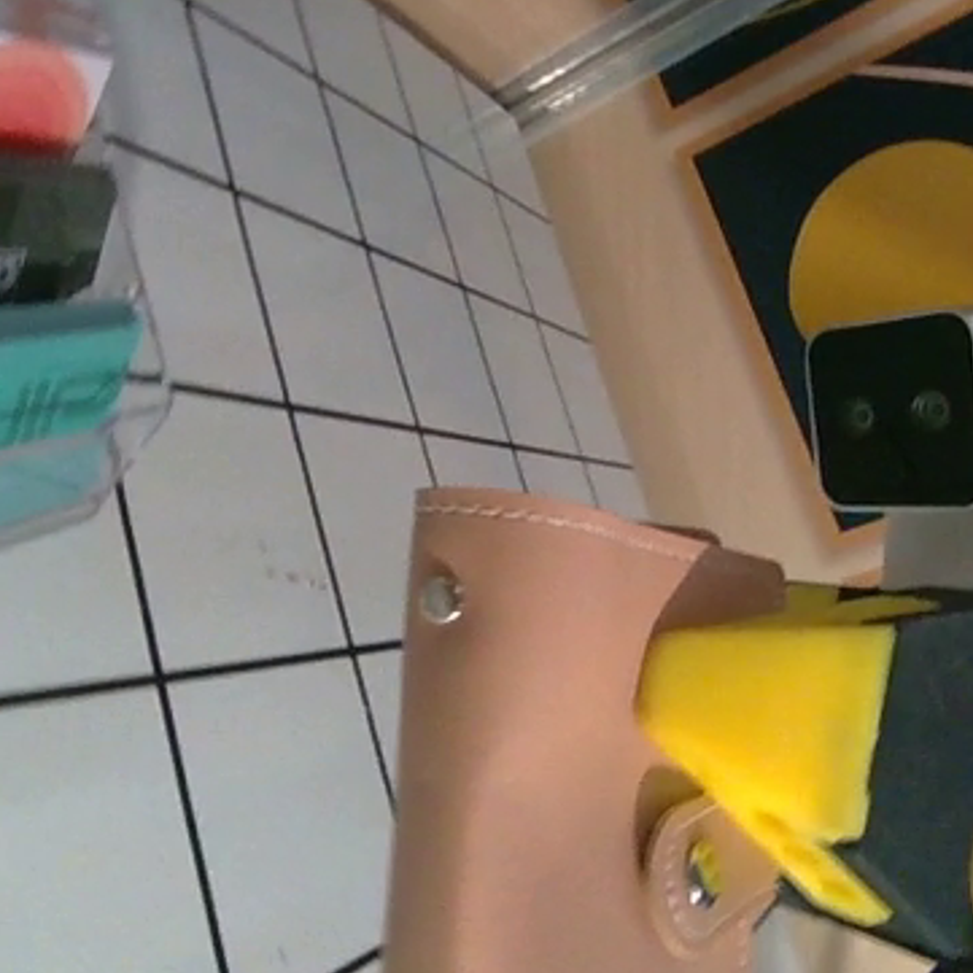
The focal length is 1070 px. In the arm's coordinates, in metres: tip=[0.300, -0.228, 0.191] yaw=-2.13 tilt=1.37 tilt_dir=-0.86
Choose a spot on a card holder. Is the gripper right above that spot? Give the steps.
Card holder: at (540, 818)
Where the gripper would land: left of the picture
Offset right in the picture ≈ 0.048 m
Offset up in the picture ≈ 0.023 m
Picture right, in the arm's axes = (cos(yaw), sin(yaw)) = (cos(-2.13), sin(-2.13)) = (-0.531, -0.848)
Picture up, in the arm's axes = (-sin(yaw), cos(yaw)) = (0.848, -0.531)
Move = offset right × picture right + offset up × picture up = 0.048 × (-0.531, -0.848) + 0.023 × (0.848, -0.531) = (-0.006, -0.053) m
Target = tip + move = (0.300, -0.228) + (-0.006, -0.053) = (0.294, -0.281) m
Distance to move = √((-0.006)² + (-0.053)²) = 0.053 m
Lined up (within 0.02 m)? 0.053 ≥ 0.02, so no
